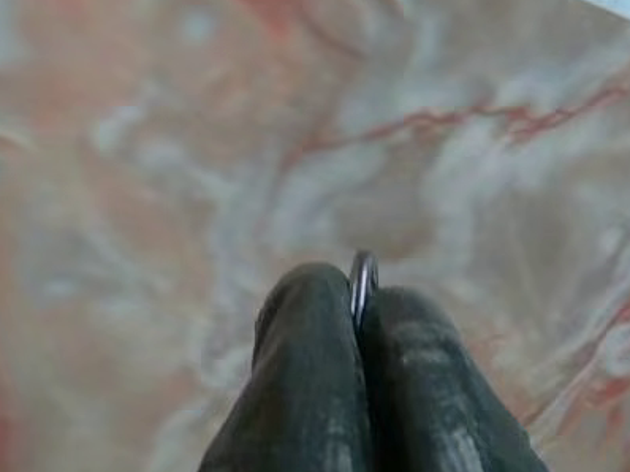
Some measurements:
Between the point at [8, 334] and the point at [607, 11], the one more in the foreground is the point at [8, 334].
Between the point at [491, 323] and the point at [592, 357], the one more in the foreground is the point at [491, 323].
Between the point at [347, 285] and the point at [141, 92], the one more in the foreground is the point at [347, 285].
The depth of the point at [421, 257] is 0.334 m.
